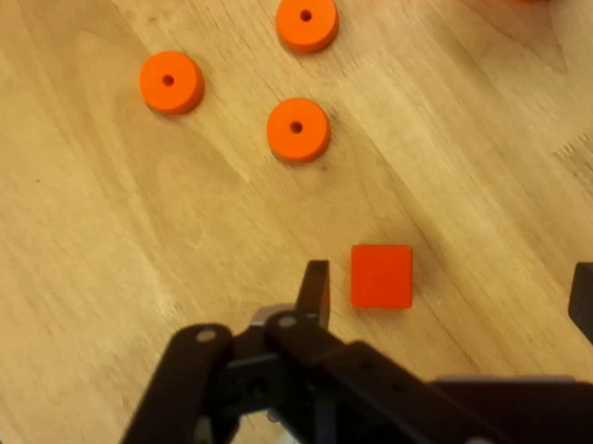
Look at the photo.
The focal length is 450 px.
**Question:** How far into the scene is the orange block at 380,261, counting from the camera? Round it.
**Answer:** 24 centimeters

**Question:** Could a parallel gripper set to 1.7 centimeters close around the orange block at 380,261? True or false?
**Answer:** false

